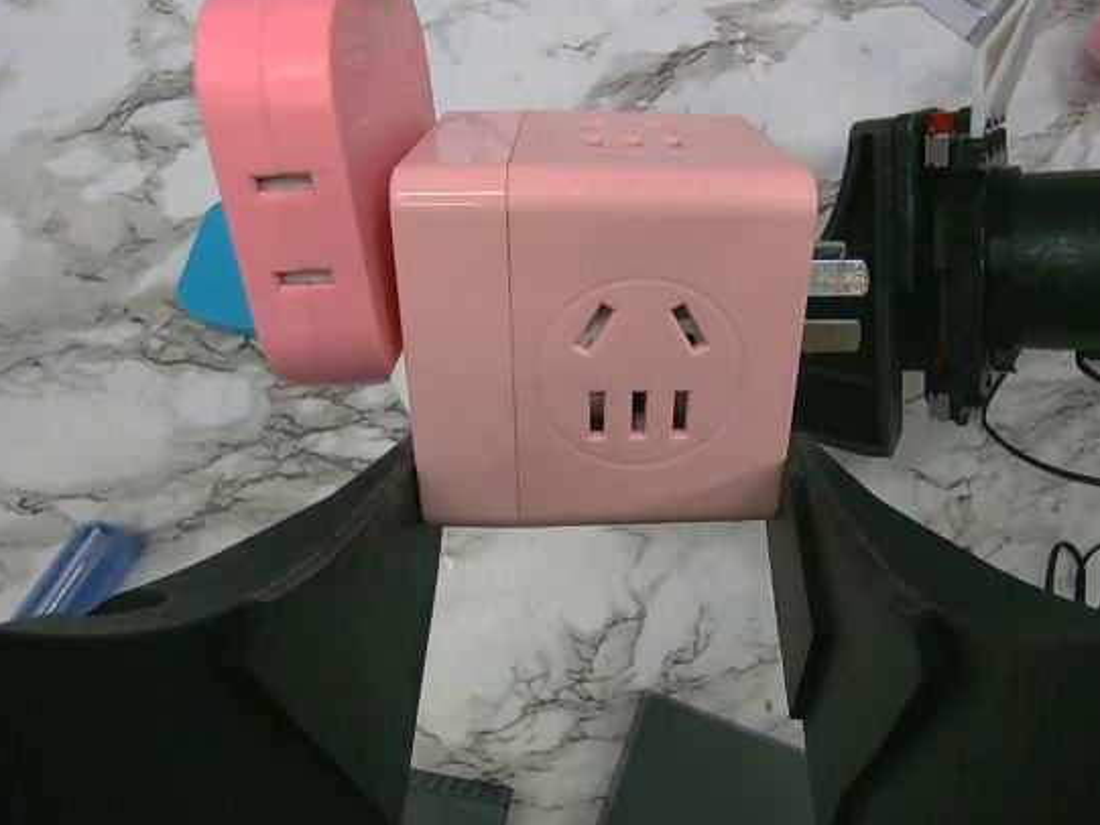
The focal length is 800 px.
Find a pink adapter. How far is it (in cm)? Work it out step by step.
Pixel: (600, 279)
Opposite edges: (240, 257), (812, 257)
Size in the image = 812 - 240 = 572 px
Physical size ≈ 7.6 cm
Distance from the camera = focal length · physical size / size in the image = 800 · 7.6 / 572 = 10.6 cm
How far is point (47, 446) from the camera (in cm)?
31.0
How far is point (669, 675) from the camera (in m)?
0.308
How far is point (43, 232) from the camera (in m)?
0.335
